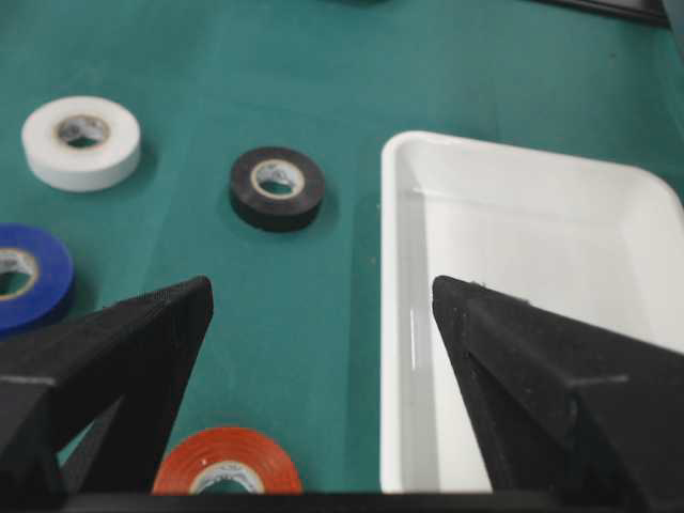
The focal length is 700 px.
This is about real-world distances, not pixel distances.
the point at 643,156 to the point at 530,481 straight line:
54.8 cm
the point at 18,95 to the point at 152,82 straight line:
9.6 cm
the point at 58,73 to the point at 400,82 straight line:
27.5 cm
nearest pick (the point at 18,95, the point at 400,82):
the point at 18,95
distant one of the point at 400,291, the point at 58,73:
the point at 58,73
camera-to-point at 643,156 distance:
59.5 cm
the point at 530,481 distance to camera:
11.5 cm
